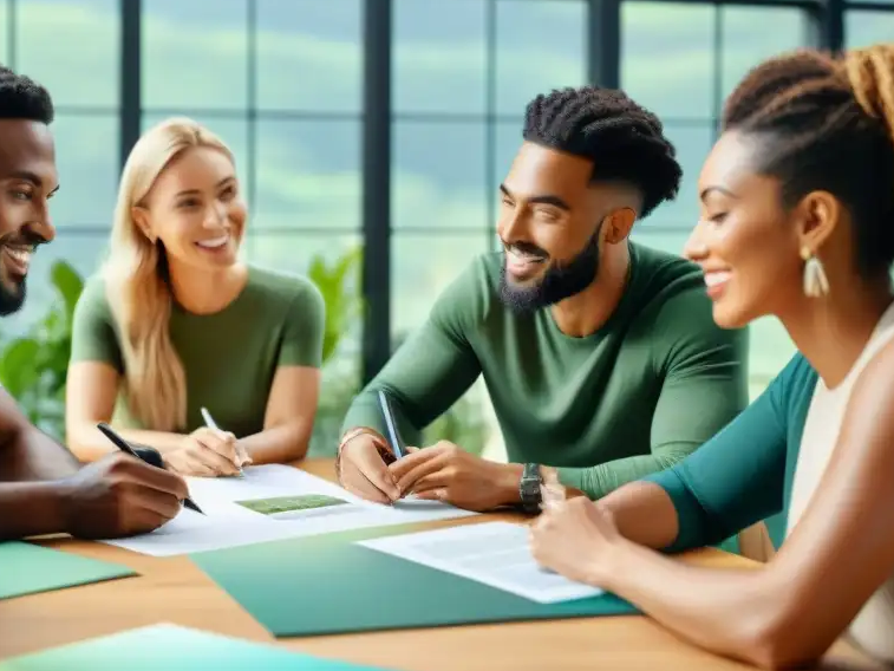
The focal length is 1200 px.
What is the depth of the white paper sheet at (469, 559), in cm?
147.2
